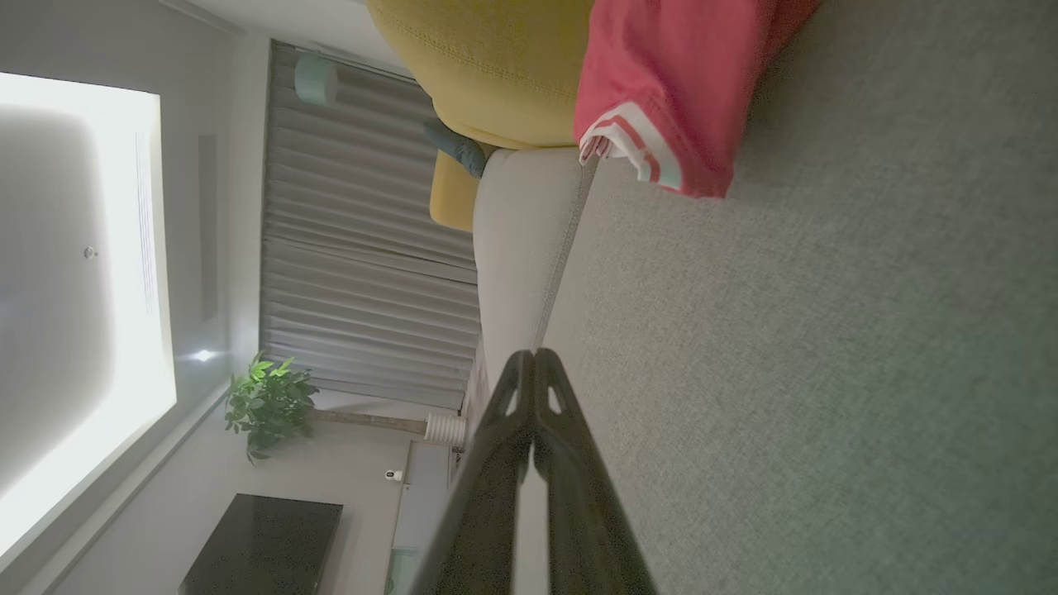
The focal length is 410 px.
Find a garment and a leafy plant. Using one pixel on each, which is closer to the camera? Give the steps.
Garment: at (681, 52), depth ≈ 16.5 cm
Leafy plant: at (269, 403), depth ≈ 324.2 cm
Comparison: 16.5 < 324.2
Closer: garment
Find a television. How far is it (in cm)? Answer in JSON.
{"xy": [262, 556], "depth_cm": 242.8}
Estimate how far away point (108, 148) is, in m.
2.189
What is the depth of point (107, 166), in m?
2.218
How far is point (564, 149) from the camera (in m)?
0.760
